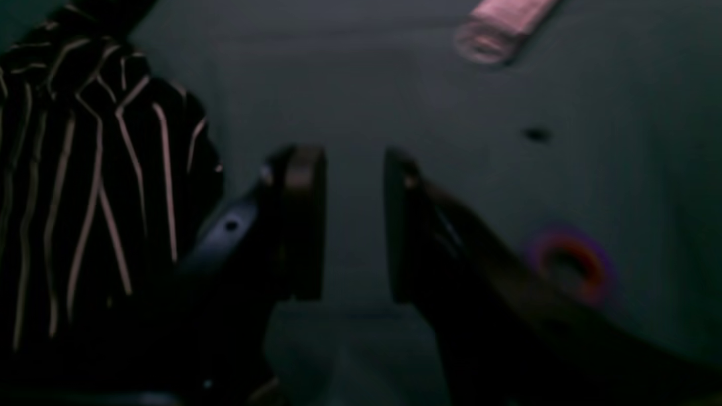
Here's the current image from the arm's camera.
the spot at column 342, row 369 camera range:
9 in
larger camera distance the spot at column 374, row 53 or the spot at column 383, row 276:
the spot at column 374, row 53
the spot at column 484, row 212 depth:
10 in
